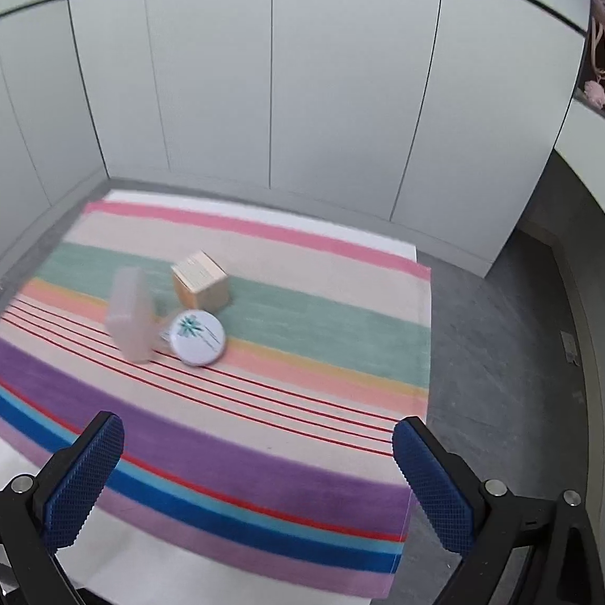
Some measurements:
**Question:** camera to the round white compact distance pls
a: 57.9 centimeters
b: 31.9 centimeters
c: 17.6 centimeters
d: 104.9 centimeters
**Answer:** b

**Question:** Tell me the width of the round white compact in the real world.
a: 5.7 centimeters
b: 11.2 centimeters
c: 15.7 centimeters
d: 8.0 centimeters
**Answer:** a

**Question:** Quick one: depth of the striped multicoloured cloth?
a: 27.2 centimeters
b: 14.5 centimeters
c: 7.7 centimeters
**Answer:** a

